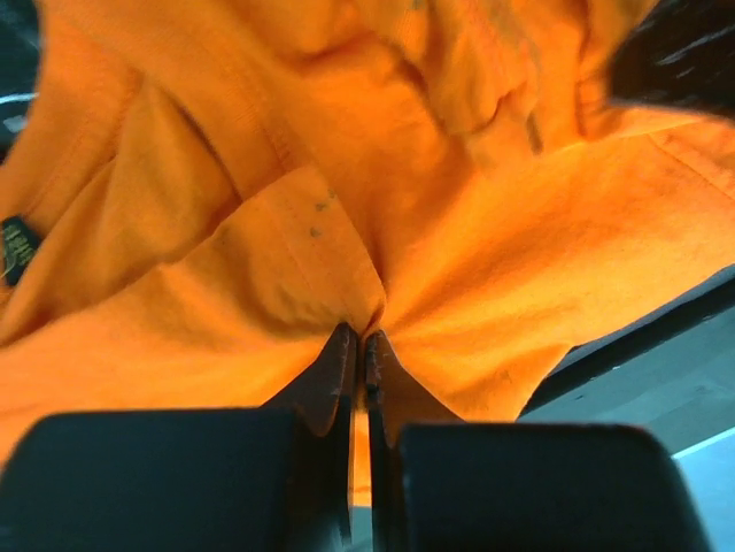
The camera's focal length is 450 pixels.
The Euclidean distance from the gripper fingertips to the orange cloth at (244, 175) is 6.4 centimeters.
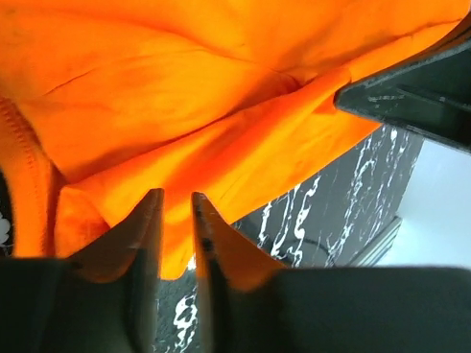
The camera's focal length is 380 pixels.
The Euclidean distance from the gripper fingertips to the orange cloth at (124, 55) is 6.0 centimeters.
